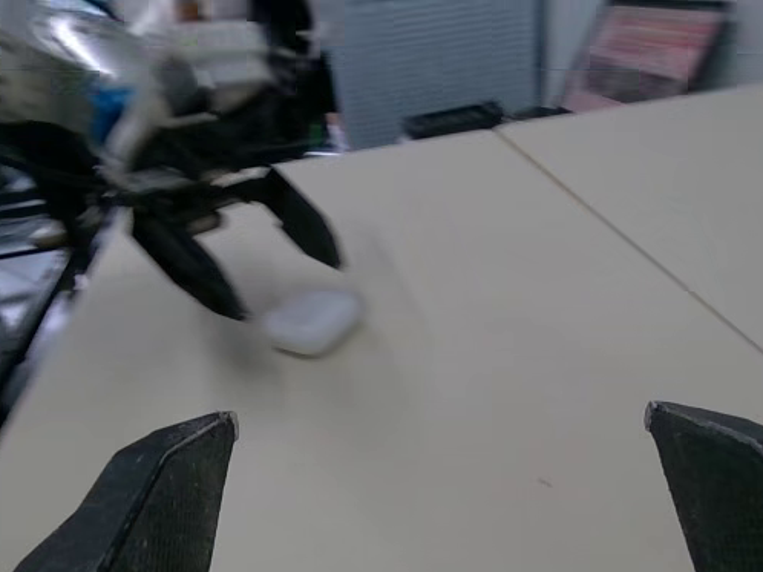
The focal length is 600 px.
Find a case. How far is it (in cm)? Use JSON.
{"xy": [313, 319], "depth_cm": 35.7}
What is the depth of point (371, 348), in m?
0.34
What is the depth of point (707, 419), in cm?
8.7
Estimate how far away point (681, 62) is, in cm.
87.9
